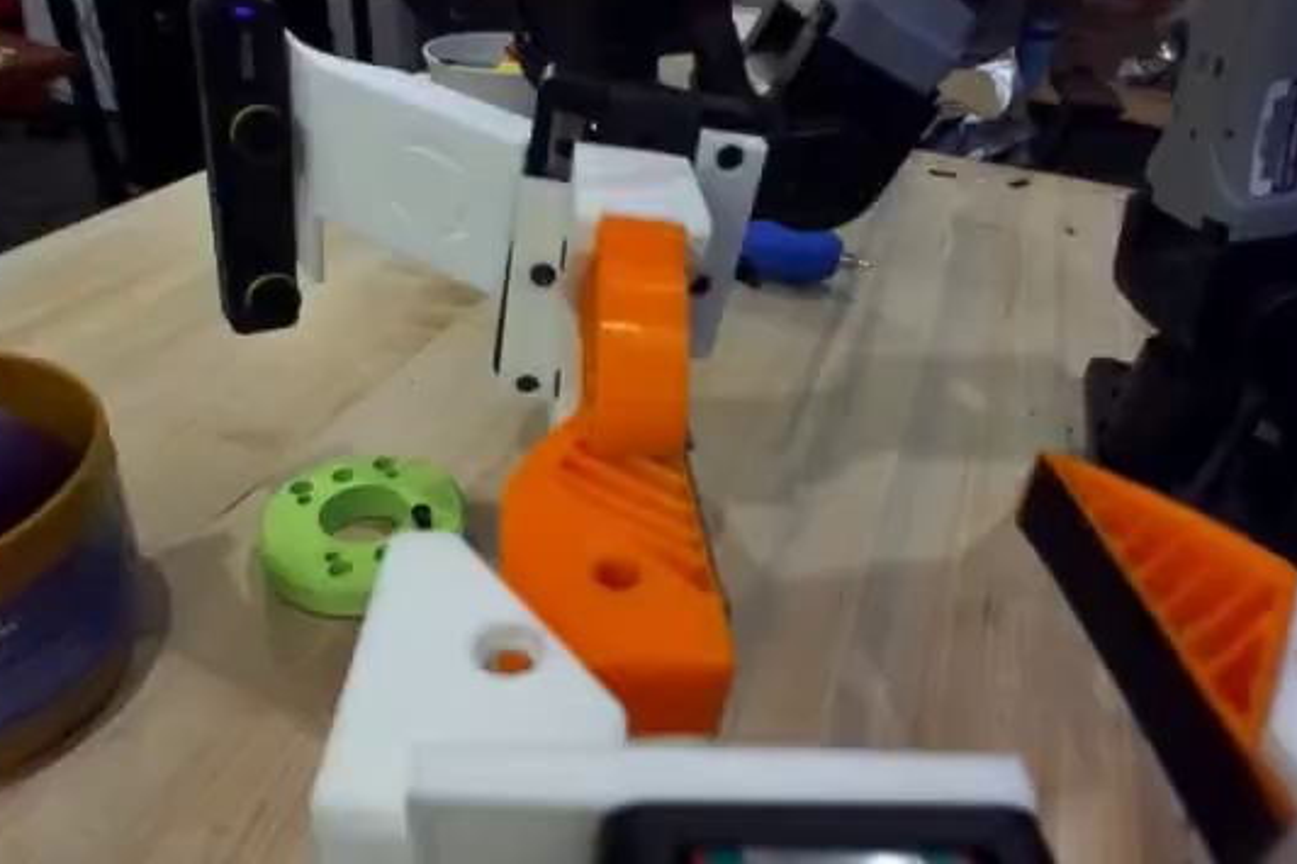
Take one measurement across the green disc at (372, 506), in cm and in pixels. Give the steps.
True size ≈ 8.6 cm
Edge pixels: (276, 587), (426, 463)
Apparent size = √((426 - 276)² + (587 - 463)²) = 195 px
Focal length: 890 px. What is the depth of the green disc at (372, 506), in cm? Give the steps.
Depth = focal length × true size / apparent size = 890 × 8.6 / 195 = 39.3 cm
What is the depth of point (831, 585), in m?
0.40
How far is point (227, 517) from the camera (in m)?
0.41
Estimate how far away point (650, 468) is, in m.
0.18
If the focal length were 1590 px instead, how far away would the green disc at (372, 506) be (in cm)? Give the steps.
Depth = focal length × true size / apparent size = 1590 × 8.6 / 195 = 70.1 cm
